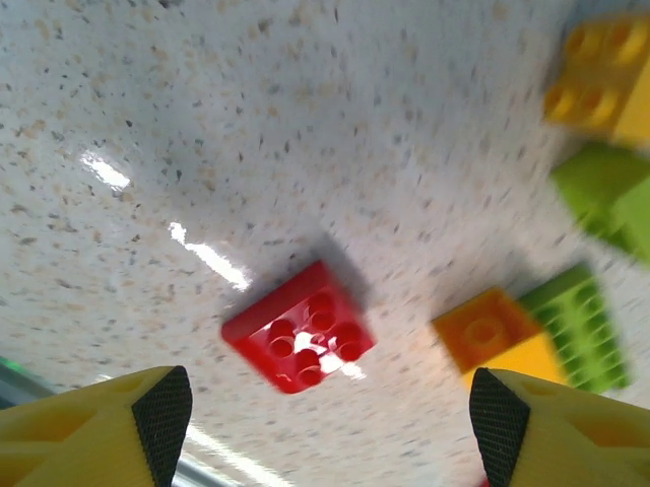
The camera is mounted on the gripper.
Looking at the gripper camera image, is the red lego near (299, 334) narrower than 10 cm?
1. Yes
2. No
1.
Considering the location of the red lego near (299, 334), what displacement along the camera's left/right, up/down and forward/back would the green lego near (567, 304) need to reach it?
1. right 10.4 cm, then down 0.6 cm, then back 2.1 cm
2. left 10.4 cm, then down 0.6 cm, then back 2.1 cm
2.
Which direction, right or left, would a robot push the yellow lego near (599, 96) to get it to the red lego near (299, 334)?
1. right
2. left
2.
On screen, relative to the green lego near (567, 304), is the yellow lego near (599, 96) up or down?
1. up
2. down
1.
